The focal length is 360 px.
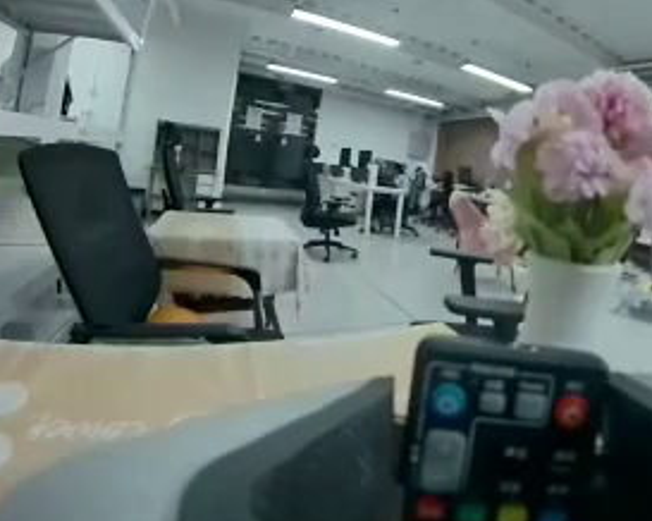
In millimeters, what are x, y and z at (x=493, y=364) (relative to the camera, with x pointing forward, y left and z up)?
(79, -38, -26)

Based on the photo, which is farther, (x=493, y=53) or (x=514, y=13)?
(x=493, y=53)

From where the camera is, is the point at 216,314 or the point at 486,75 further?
the point at 486,75

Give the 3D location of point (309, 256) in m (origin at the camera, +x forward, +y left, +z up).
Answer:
(3.949, 0.173, 0.036)

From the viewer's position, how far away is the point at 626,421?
0.06 m

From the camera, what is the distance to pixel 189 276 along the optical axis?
1.61 m

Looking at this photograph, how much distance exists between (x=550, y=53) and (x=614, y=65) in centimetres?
86.7

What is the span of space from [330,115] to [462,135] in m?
2.00

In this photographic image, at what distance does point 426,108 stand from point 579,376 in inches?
230.36

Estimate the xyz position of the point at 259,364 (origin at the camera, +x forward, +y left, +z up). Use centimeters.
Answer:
(46.6, 8.3, -12.4)

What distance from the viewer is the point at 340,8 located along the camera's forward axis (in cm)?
387.2

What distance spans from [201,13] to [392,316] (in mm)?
4463

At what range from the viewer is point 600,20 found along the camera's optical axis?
7.708 feet

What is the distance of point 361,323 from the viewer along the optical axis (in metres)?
2.44

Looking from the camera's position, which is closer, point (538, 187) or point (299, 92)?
point (538, 187)

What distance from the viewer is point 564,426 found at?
7.2 centimetres

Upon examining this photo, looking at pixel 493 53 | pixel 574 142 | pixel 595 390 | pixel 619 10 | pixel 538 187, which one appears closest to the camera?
pixel 595 390

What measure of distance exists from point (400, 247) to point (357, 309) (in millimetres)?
2283

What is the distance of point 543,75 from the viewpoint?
13.193ft

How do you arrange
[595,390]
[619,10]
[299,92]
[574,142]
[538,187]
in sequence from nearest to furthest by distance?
[595,390]
[574,142]
[538,187]
[619,10]
[299,92]

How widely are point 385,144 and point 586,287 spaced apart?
5527 millimetres

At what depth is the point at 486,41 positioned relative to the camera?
373.1 cm

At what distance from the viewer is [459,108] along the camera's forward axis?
4901 millimetres
